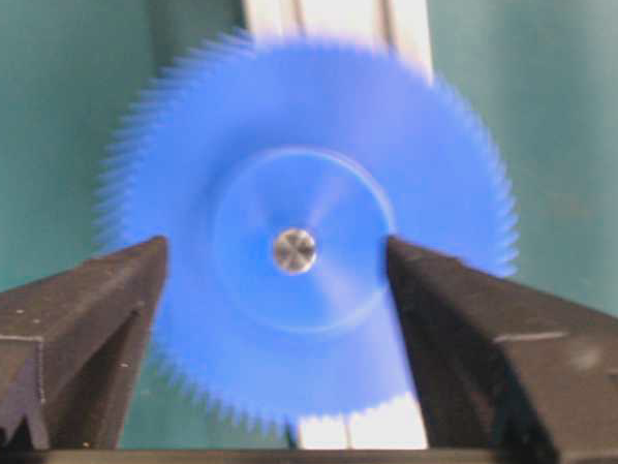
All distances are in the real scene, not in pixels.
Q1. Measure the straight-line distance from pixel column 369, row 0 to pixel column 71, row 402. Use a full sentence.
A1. The estimated distance from pixel column 71, row 402 to pixel column 369, row 0 is 16.5 centimetres.

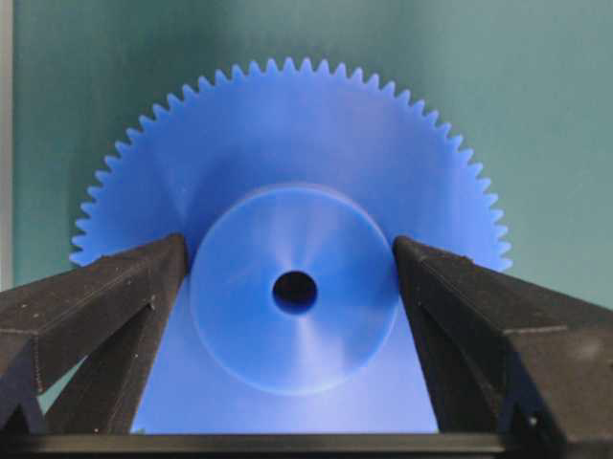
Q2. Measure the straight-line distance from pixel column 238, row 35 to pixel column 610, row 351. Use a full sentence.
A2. The estimated distance from pixel column 610, row 351 to pixel column 238, row 35 is 13.3 centimetres.

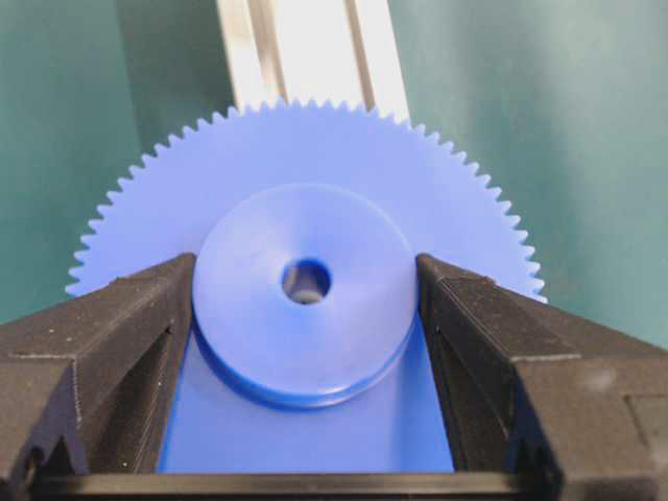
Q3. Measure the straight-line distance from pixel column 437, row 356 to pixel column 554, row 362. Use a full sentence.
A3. The estimated distance from pixel column 554, row 362 to pixel column 437, row 356 is 5.5 centimetres.

